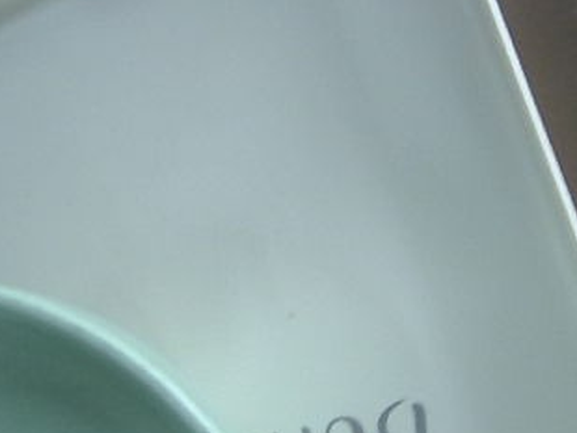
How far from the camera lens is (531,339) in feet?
0.862

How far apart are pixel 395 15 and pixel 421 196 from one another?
2.19 inches

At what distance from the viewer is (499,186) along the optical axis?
0.260 m

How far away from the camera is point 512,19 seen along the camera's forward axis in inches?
9.99

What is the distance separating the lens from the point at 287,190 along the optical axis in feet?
0.927

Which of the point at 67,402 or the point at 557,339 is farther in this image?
the point at 557,339

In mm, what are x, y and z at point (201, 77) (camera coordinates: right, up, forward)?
(-29, 47, 288)

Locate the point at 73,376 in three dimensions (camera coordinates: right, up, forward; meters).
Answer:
(-0.050, -0.038, 0.200)

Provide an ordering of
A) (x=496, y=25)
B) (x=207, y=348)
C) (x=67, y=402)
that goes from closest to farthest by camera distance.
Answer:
(x=67, y=402), (x=496, y=25), (x=207, y=348)

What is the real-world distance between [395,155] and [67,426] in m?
0.129

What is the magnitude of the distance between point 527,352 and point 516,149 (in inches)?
2.38

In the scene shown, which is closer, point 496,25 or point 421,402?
point 496,25

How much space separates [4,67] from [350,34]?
0.438 feet

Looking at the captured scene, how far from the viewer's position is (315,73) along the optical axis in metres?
0.274

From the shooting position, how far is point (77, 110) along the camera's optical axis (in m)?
0.306

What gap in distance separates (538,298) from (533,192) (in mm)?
31

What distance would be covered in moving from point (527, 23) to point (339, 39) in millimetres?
56

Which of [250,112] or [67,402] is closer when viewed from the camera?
[67,402]

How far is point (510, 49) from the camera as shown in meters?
0.252

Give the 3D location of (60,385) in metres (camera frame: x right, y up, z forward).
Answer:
(-0.054, -0.040, 0.200)

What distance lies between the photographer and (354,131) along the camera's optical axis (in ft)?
0.893

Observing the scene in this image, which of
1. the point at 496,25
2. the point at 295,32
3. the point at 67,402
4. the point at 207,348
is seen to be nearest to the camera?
the point at 67,402

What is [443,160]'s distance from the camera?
264 millimetres
